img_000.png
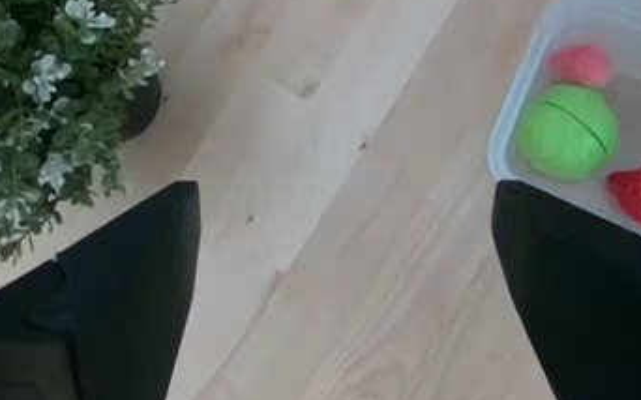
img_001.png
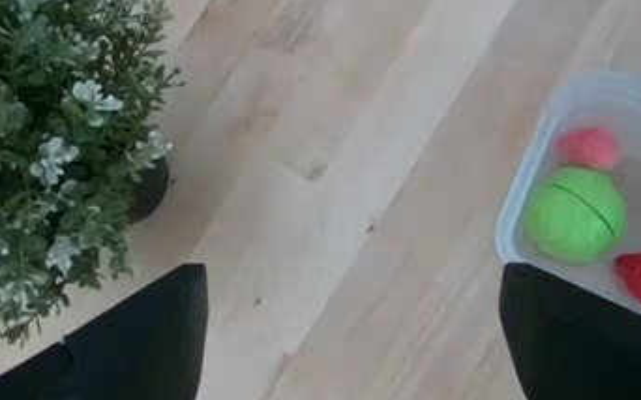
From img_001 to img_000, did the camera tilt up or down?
down
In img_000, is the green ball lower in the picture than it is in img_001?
no
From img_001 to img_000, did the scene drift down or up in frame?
up
